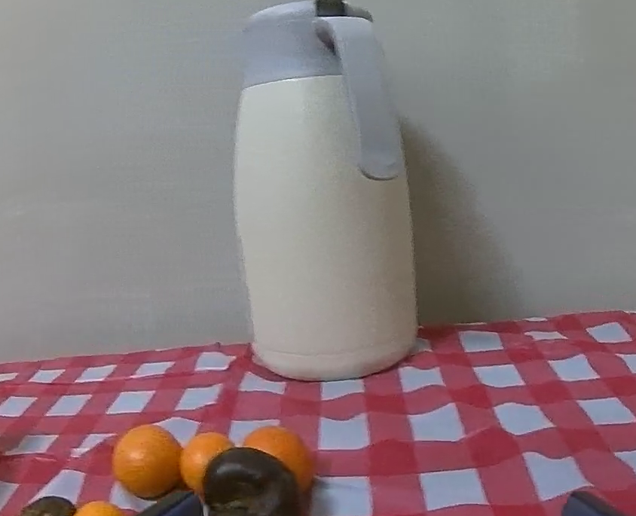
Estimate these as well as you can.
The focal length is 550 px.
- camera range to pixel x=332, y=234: 364 mm
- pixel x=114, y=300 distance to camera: 532 mm
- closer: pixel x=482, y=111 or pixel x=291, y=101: pixel x=291, y=101
